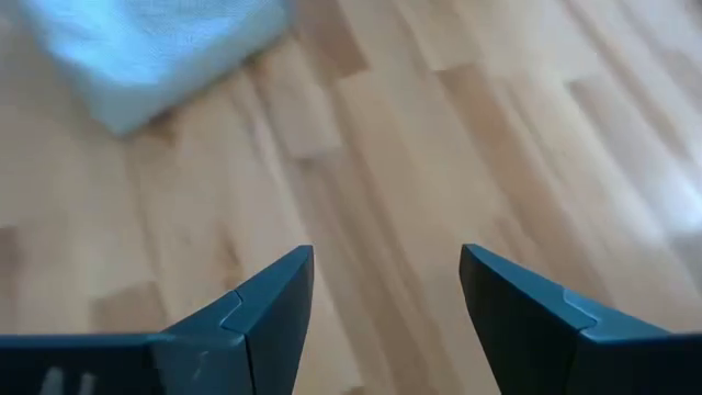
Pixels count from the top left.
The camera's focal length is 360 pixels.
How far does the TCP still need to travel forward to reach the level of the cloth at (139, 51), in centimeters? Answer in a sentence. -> The axial distance from the jaws to the cloth at (139, 51) is 16 cm.
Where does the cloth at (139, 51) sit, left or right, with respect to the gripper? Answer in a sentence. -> Relative to my fingers, the cloth at (139, 51) is on my left.
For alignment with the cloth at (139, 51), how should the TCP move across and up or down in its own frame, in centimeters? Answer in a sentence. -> Move the gripper 16 cm to the left and 7 cm up.
